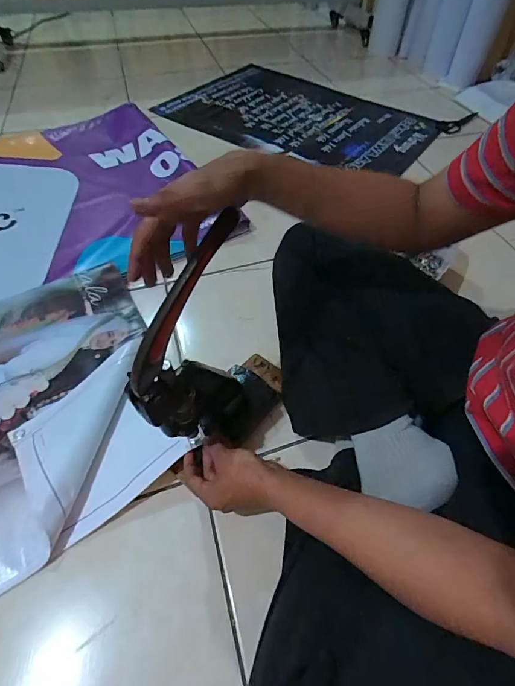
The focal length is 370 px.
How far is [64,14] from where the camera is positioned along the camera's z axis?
172.4 centimetres

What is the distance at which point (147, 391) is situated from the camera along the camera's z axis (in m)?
0.39

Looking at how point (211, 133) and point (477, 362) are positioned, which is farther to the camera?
point (211, 133)

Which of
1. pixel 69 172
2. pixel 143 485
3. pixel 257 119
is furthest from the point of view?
pixel 257 119

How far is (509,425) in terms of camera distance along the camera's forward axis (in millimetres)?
342

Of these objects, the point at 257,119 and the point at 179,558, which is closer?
the point at 179,558

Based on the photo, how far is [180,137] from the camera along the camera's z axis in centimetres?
113.0

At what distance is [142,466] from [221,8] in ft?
6.57

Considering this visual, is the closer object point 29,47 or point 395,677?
point 395,677

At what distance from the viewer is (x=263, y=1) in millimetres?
1642

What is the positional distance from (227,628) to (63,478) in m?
0.29

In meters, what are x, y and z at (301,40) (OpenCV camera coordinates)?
(0.222, -1.524, 1.701)

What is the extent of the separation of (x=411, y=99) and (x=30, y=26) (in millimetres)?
1843

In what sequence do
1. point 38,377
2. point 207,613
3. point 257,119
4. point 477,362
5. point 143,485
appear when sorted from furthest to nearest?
point 257,119, point 38,377, point 143,485, point 207,613, point 477,362

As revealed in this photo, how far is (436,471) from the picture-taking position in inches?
16.94

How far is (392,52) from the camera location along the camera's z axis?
4.981 feet

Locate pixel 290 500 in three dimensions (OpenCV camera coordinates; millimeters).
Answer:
(37, 163, 413)

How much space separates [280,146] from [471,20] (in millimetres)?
979

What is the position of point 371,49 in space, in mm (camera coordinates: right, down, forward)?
(521, -1344, 1528)

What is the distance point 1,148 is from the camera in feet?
3.66

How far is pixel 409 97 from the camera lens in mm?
1416

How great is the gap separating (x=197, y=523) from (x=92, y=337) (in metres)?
0.38

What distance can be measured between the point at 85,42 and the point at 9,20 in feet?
1.07
